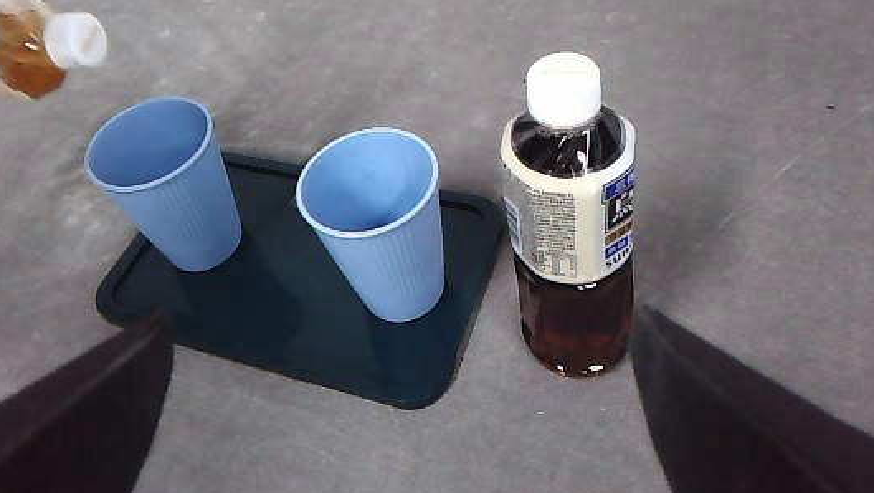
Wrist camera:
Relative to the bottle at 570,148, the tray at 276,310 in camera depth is farther.
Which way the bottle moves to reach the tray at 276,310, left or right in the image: left.
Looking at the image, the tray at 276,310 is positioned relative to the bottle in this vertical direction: down.
